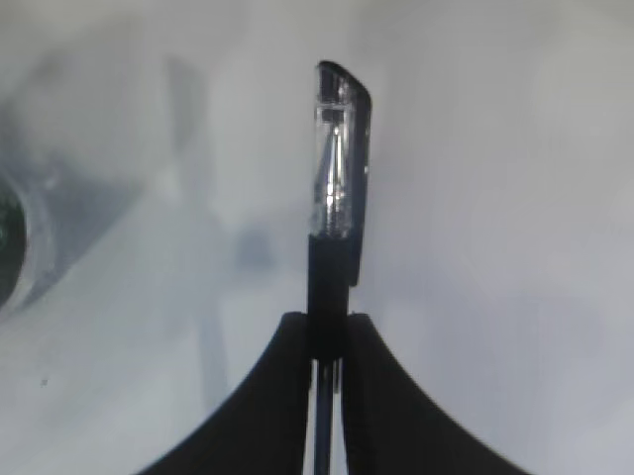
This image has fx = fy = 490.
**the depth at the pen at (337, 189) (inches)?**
Roughly 4.1 in

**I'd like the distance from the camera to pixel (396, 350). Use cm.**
Roughly 21.1 cm

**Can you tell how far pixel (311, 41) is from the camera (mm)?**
Roughly 220 mm

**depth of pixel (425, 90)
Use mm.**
Roughly 228 mm

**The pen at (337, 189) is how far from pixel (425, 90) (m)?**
Roughly 0.143 m

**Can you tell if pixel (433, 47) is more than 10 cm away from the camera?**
Yes

